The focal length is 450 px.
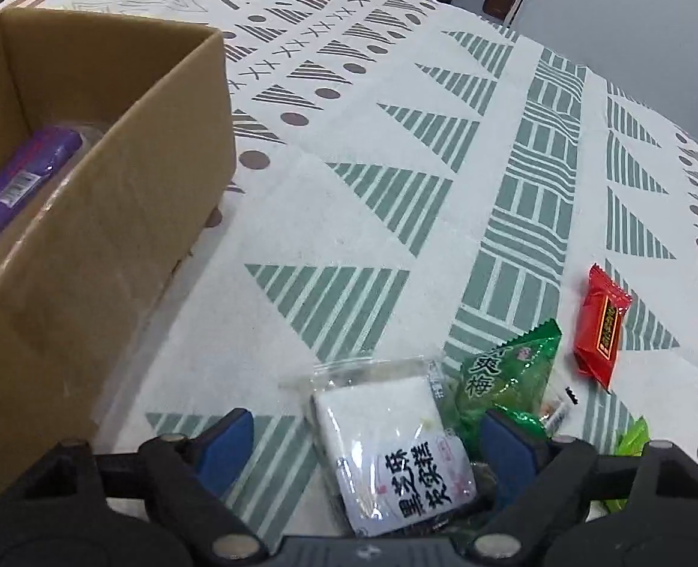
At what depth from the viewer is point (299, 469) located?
0.163m

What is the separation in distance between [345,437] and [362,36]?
1.125 ft

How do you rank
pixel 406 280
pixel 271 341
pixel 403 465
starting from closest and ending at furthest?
pixel 403 465, pixel 271 341, pixel 406 280

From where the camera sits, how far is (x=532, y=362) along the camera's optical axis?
6.36 inches

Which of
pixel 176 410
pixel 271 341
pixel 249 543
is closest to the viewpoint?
pixel 249 543

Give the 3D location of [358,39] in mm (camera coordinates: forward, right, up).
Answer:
(352, 6, 215)

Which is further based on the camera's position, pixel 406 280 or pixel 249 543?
pixel 406 280

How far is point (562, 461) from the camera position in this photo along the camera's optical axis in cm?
8.2

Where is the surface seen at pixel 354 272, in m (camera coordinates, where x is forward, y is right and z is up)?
(0.218, 0.003, 0.006)

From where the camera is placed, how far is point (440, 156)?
27.9 centimetres

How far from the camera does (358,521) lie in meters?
0.136

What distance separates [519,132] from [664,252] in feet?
0.481

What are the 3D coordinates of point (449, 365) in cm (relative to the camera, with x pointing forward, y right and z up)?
(20.0, 4.6, -3.7)

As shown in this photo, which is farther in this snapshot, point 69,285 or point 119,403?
point 119,403

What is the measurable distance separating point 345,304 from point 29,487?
0.157 meters

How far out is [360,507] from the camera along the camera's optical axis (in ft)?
0.454

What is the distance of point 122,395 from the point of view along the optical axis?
16.6cm

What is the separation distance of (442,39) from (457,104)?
0.372ft

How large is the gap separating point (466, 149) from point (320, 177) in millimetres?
110

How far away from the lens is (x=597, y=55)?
1125 mm

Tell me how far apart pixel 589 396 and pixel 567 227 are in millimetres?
116

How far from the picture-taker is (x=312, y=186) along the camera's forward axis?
24.2cm

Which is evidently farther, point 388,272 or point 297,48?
point 297,48
